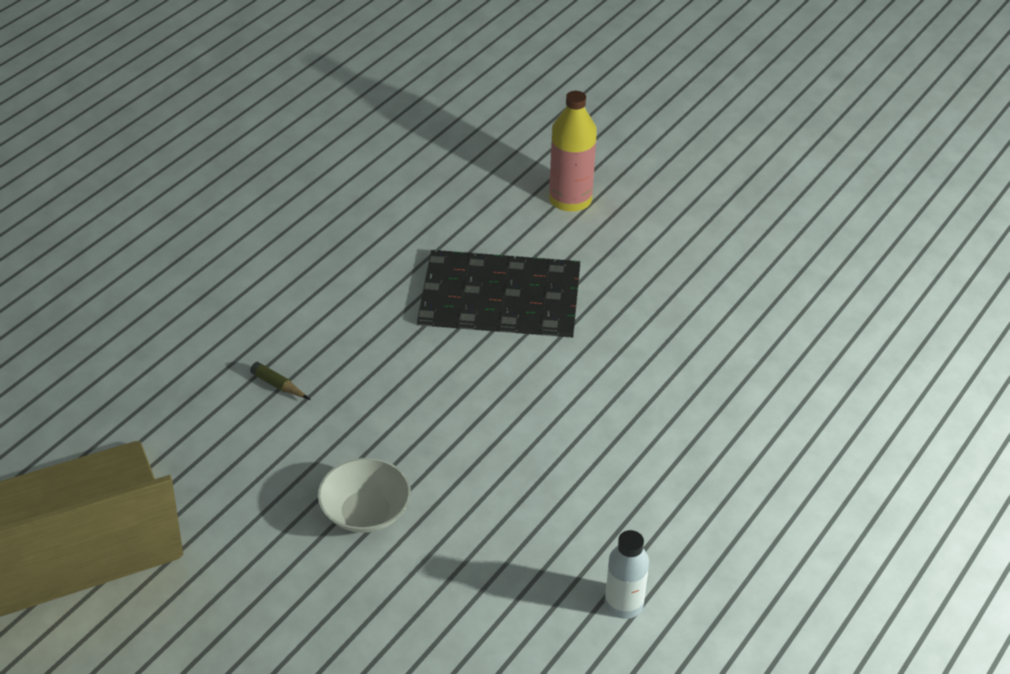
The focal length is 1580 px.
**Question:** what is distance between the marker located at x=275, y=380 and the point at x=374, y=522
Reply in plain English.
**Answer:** Best guess: 0.9 ft.

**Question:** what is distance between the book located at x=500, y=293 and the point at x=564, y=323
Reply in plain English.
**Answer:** Best guess: 0.4 ft.

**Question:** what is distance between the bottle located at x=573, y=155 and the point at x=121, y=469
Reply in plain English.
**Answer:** Best guess: 2.7 ft.

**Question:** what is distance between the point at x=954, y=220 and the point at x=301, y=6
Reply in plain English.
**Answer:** Best guess: 4.0 ft.

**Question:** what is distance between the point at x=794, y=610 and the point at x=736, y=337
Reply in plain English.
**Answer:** Best guess: 1.6 ft.

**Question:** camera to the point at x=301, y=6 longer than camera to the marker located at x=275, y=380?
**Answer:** yes

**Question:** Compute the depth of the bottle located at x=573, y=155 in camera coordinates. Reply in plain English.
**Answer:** Maybe 7.8 ft.

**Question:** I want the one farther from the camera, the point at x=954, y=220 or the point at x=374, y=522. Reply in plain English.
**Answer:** The point at x=954, y=220 lies farther out.

